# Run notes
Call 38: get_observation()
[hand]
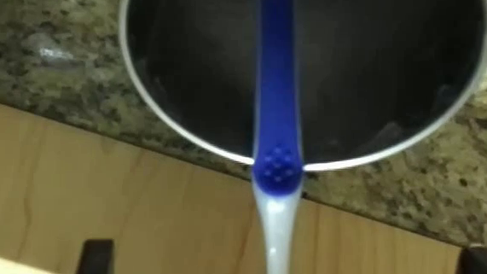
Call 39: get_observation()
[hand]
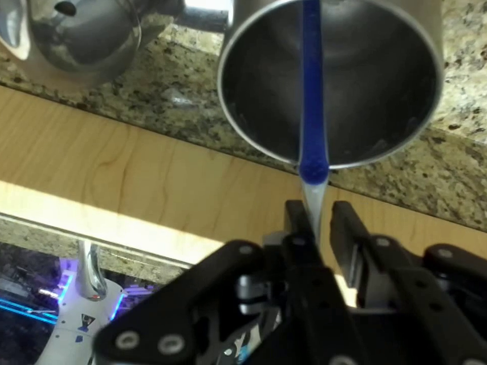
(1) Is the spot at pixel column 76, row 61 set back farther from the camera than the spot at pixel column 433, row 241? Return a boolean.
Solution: False
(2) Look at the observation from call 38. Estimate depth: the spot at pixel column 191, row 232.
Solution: Around 0.201 metres.
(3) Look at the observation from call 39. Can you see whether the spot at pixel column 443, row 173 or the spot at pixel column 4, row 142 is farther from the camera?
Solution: The spot at pixel column 443, row 173 is farther.
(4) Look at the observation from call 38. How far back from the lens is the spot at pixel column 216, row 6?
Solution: The spot at pixel column 216, row 6 sits about 0.195 metres away.
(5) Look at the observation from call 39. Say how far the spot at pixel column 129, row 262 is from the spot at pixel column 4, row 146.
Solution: approx 0.482 metres
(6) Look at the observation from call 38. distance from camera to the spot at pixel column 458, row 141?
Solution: The spot at pixel column 458, row 141 sits about 0.269 metres away.
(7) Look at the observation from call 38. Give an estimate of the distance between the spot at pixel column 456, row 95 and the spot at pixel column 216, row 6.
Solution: It's about 0.083 metres.
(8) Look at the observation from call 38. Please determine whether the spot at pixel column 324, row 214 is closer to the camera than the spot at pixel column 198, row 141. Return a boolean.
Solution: False
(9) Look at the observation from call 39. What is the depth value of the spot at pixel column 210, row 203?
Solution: It's 0.197 metres away.
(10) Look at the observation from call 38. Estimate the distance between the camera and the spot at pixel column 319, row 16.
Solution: Close to 0.190 metres.
